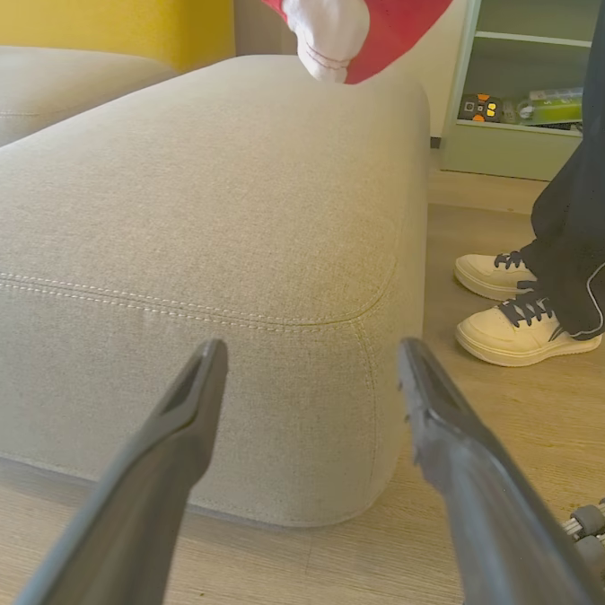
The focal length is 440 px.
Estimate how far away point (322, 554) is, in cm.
51.1
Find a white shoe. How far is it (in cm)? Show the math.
Position in the image: (512, 336)
Endpoints: (519, 296), (535, 363)
Size in the image = √((535 - 519)² + (363 - 296)²) = 69 px
True size ≈ 12.5 cm
Distance from the camera = focal length × true size / size in the image = 440 × 12.5 / 69 = 79.7 cm
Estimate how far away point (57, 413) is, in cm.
38.5
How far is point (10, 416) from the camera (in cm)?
40.6
